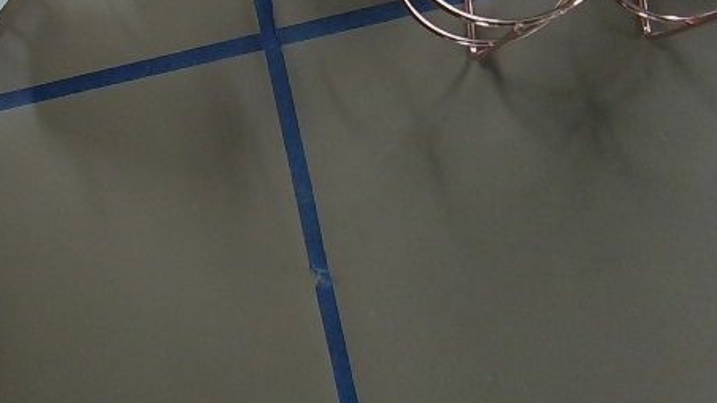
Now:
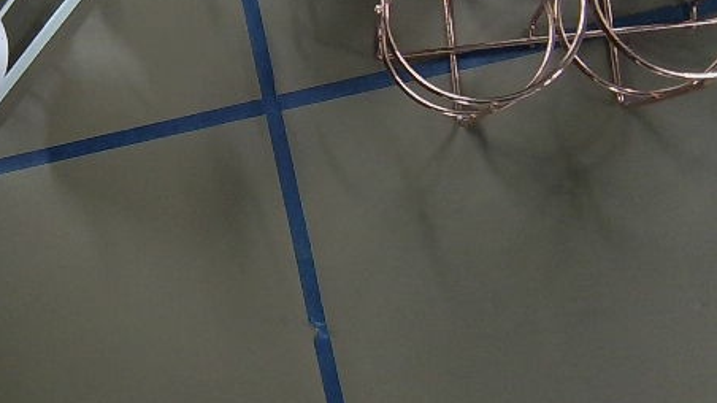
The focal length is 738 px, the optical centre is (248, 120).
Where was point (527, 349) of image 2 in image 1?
[541, 296]
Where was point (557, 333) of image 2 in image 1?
[574, 279]
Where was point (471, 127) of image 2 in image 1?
[485, 62]
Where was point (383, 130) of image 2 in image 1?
[390, 66]
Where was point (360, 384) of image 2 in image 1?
[365, 333]
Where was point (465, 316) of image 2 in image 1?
[476, 262]
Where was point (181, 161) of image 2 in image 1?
[174, 100]
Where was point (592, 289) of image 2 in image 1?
[612, 233]
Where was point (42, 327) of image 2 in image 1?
[28, 276]
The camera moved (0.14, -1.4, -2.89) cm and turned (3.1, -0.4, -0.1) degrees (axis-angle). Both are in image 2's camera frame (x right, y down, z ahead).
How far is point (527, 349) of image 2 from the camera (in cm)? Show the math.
In image 1: (541, 296)
Lens distortion: small
With the camera's turn undone = (541, 296) rotated by (-3.1, 0.4, 0.1) degrees = (551, 340)
Disparity in x = 551 - 527 = 24 px
Pixels from centre = 551 - 248 = 303 px
Depth = (focal length * move right - pixels from centre * move ahead) / disparity = (738 * 0.14 - 303 * (-2.89)) / 24 = (103.32 - (-875.67)) / 24 = 978.99 / 24 = 40.8 cm
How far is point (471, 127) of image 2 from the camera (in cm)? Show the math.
In image 1: (485, 62)
Lens distortion: small
With the camera's turn undone = (485, 62) rotated by (-3.1, 0.4, 0.1) degrees = (490, 102)
Disparity in y = 102 - 127 = -25 px
Pixels from centre = 102 - 120 = -18 px
Depth = (focal length * move down - pixels from centre * move ahead) / disparity = (738 * (-1.4) - (-18) * (-2.89)) / (-25) = (-1033.2 - 52.02) / (-25) = -1085.22 / (-25) = 43.4 cm
